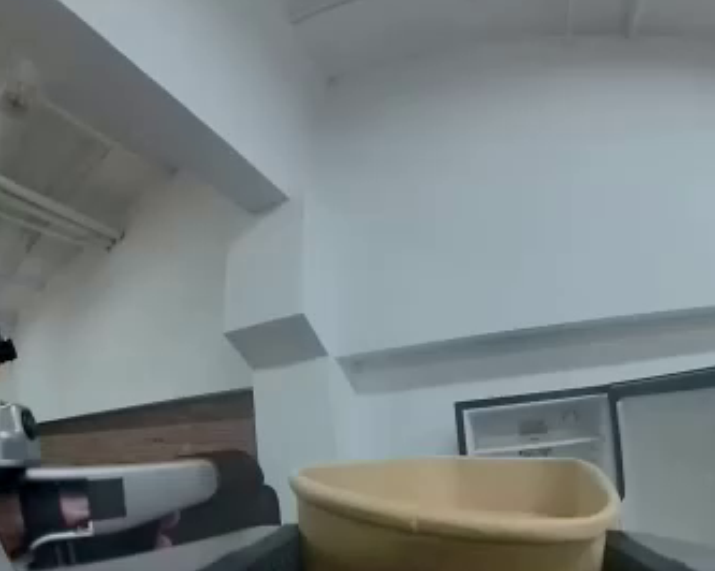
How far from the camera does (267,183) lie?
4.445 feet

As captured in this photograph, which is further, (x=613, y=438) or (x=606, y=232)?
(x=606, y=232)

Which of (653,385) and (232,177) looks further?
(232,177)

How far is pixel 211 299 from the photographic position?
1.799m

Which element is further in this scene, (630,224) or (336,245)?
(336,245)

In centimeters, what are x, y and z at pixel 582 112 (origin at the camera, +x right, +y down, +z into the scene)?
(90.3, -82.9, 119.4)

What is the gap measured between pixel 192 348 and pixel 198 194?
106.1 centimetres

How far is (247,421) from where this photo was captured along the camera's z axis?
1.571m

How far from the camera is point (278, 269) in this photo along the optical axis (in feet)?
4.333

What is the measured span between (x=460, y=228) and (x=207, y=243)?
57.97 inches

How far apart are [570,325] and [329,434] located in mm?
969

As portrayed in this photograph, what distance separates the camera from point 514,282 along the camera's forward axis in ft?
3.486

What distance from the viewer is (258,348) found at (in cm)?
135.0

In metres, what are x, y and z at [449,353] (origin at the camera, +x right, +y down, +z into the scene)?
(0.360, 0.261, 1.234)

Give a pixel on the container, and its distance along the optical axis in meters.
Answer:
[449, 548], 0.046 meters

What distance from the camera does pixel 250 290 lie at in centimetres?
135.5

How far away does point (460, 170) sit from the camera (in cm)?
132.9

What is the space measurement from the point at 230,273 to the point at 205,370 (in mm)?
570
